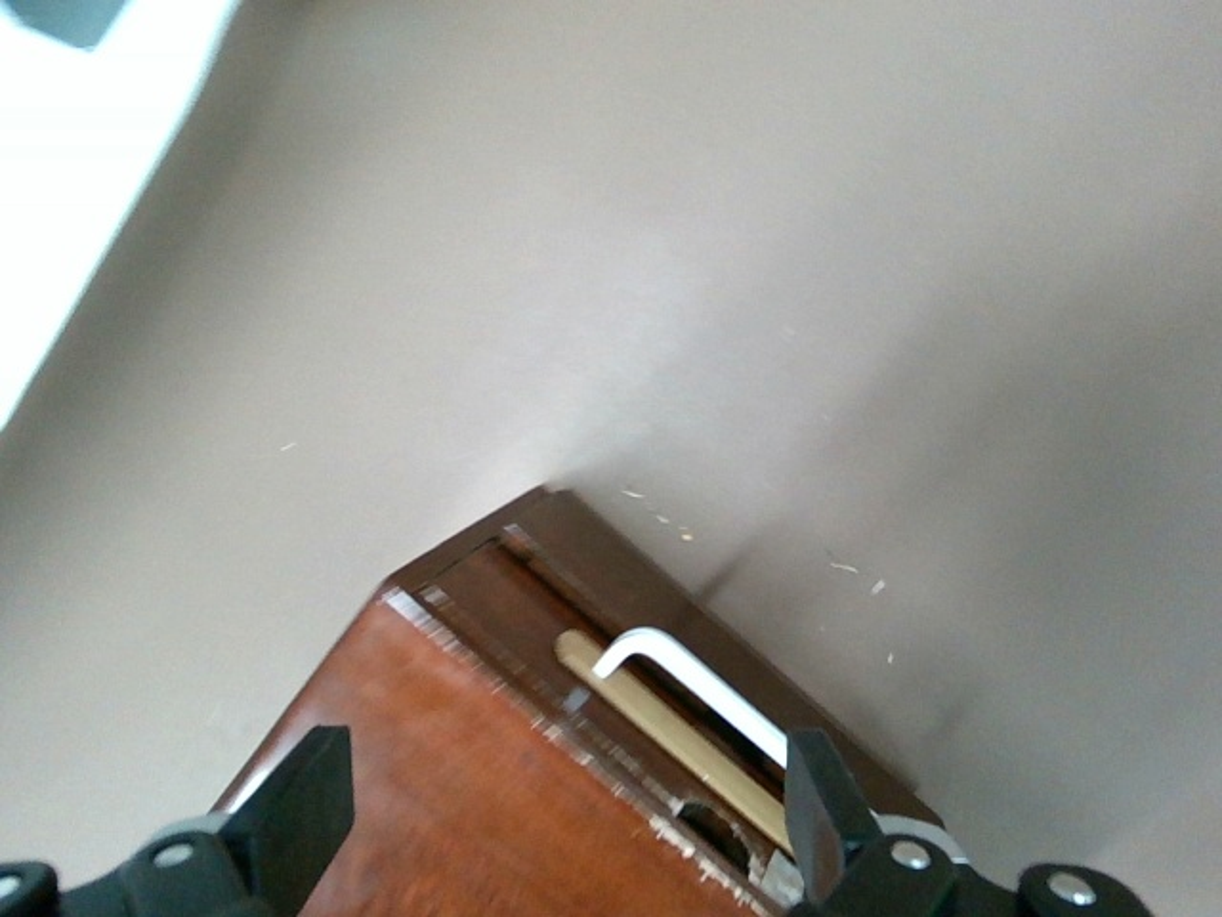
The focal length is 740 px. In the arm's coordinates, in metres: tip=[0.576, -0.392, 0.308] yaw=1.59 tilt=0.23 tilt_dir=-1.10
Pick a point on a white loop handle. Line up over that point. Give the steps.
White loop handle: pixel (697, 684)
Where the gripper would land: (701, 471)
Offset right in the picture ≈ 0.013 m
Offset up in the picture ≈ -0.064 m
Picture right, in the arm's axes = (cos(yaw), sin(yaw)) = (cos(1.59), sin(1.59)) = (-0.019, 1.000)
Picture up, in the arm's axes = (-sin(yaw), cos(yaw)) = (-1.000, -0.019)
Move = offset right · picture right + offset up · picture up = 0.013 · (-0.019, 1.000) + (-0.064) · (-1.000, -0.019) = (0.064, 0.014) m
Target = tip + move = (0.576, -0.392) + (0.064, 0.014) = (0.640, -0.378) m
Length of the move = √(0.064² + 0.014²) = 0.066 m
Lined up before moving (within 0.02 m)? 0.066 ≥ 0.02, so no
